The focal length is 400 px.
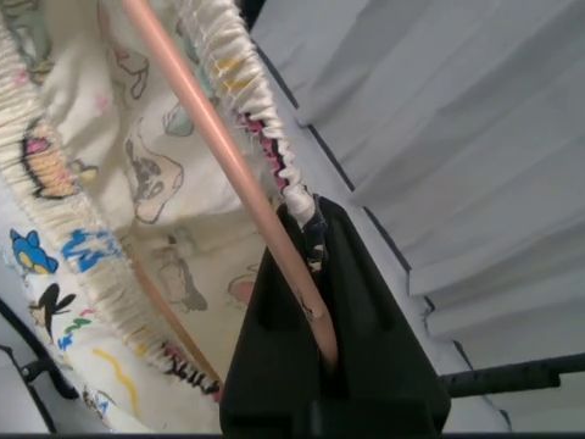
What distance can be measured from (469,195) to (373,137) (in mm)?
382

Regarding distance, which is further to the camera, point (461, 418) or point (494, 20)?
point (461, 418)

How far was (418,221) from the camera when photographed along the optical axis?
1.413m

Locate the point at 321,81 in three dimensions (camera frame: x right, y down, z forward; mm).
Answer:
(102, -504, 1453)

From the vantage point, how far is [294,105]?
1.606 metres

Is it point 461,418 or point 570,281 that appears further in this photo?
point 461,418

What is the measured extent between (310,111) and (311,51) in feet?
0.700

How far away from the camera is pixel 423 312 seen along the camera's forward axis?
4.756 feet

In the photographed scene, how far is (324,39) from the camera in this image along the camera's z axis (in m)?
1.392

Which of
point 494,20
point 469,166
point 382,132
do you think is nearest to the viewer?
point 494,20

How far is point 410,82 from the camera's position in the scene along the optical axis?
4.053 feet

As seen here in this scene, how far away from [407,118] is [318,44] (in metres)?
0.431

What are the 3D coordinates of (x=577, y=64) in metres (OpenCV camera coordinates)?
(0.641, -0.351, 0.918)

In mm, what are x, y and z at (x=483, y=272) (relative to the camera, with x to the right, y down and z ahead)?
(587, 164, 1250)

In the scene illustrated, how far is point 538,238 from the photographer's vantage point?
1101 millimetres

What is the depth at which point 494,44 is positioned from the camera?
102.7 centimetres

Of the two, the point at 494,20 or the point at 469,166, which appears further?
the point at 469,166

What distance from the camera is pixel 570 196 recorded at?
1019 millimetres

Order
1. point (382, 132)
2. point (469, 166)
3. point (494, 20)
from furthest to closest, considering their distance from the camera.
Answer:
point (382, 132) → point (469, 166) → point (494, 20)

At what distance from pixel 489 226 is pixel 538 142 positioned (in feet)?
0.949

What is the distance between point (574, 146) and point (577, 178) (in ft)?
0.260

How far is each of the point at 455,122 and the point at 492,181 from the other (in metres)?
0.200

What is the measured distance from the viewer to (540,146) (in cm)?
103.4
